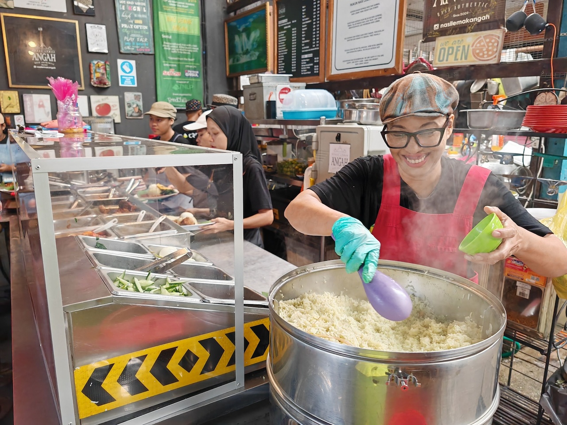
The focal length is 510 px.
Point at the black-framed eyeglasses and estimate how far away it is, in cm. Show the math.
Pixel: (418, 137)
Edge pixels: (384, 141), (444, 133)
Apparent span = √((444 − 384)² + (141 − 133)²) = 61 px
Real span ≈ 13.6 cm
Depth = focal length × real span / apparent span = 510 × 13.6 / 61 = 113.7 cm
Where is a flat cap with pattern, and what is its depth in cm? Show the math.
Pixel: (418, 97)
Edge pixels: (380, 103), (456, 92)
Apparent span = √((456 − 380)² + (103 − 92)²) = 77 px
Real span ≈ 17.1 cm
Depth = focal length × real span / apparent span = 510 × 17.1 / 77 = 113.3 cm
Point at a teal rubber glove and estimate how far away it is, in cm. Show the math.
Pixel: (356, 247)
Edge pixels: (340, 218), (373, 277)
Apparent span = √((373 − 340)² + (277 − 218)²) = 68 px
Real span ≈ 12.5 cm
Depth = focal length × real span / apparent span = 510 × 12.5 / 68 = 93.8 cm
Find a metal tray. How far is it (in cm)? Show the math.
Pixel: (159, 282)
Edge pixels: (99, 273), (202, 298)
Apparent span = √((202 − 99)² + (298 − 273)²) = 106 px
Real span ≈ 21.8 cm
Depth = focal length × real span / apparent span = 510 × 21.8 / 106 = 104.9 cm
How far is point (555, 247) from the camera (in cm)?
110.0
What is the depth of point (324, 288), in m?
1.066
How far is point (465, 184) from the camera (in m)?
1.216
